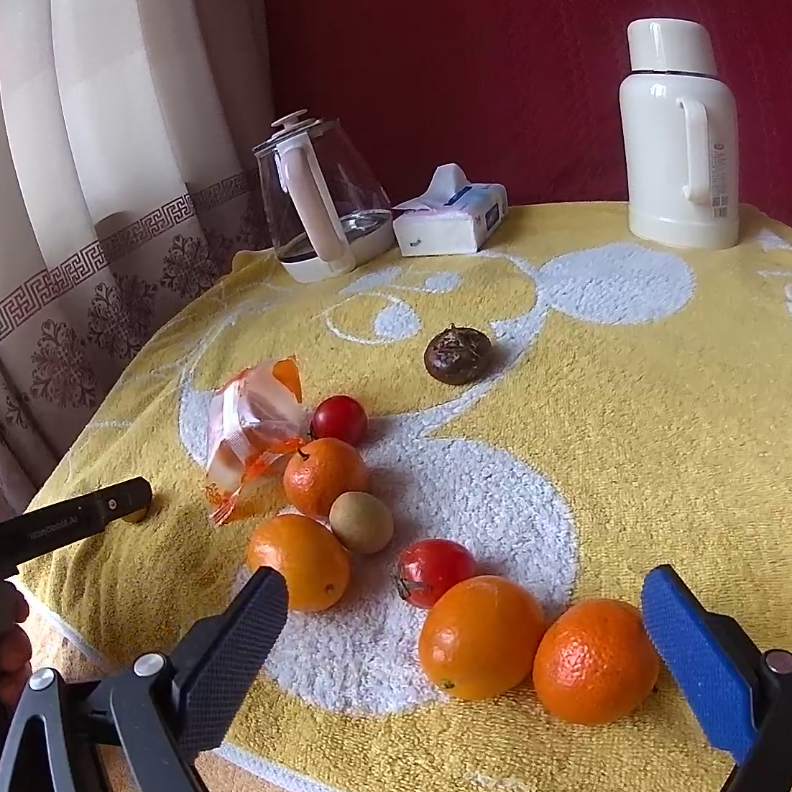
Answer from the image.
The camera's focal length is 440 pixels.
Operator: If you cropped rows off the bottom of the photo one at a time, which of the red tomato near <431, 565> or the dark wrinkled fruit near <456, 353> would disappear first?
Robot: The red tomato
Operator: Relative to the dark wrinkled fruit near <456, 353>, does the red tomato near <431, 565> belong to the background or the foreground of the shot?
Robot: The foreground
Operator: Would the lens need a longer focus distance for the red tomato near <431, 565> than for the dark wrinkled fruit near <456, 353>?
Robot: No
